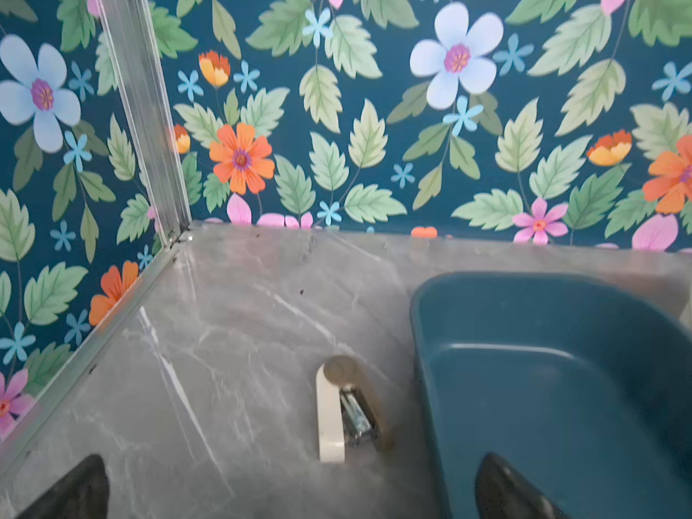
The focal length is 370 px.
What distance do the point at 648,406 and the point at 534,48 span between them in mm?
306

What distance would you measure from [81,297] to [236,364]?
183mm

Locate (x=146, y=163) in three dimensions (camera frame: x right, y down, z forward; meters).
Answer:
(-0.245, -0.109, 0.425)

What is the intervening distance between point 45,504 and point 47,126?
0.347m

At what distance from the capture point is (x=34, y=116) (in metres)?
0.281

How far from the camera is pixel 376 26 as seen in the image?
0.376 m

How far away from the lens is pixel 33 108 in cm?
28.0

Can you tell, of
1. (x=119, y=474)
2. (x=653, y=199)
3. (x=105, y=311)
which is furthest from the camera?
(x=653, y=199)

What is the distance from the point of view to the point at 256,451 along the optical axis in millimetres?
239

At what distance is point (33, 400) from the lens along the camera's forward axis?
288mm

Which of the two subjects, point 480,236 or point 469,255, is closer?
point 469,255

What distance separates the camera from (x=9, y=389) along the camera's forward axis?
26.8 cm

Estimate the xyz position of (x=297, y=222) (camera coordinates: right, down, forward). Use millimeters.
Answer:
(-69, -47, 498)

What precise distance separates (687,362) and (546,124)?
0.261m

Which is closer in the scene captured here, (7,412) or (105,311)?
(7,412)

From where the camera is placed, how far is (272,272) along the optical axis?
0.407 meters

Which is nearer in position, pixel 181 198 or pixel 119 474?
pixel 119 474

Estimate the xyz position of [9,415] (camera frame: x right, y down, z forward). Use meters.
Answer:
(-0.276, 0.120, 0.268)

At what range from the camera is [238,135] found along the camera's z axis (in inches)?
17.35

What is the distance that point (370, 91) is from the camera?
41.0 centimetres

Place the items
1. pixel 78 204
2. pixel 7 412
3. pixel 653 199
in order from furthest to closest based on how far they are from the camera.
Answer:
pixel 653 199 > pixel 78 204 > pixel 7 412

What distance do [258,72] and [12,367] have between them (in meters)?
0.354

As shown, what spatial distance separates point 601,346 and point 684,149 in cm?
26.9
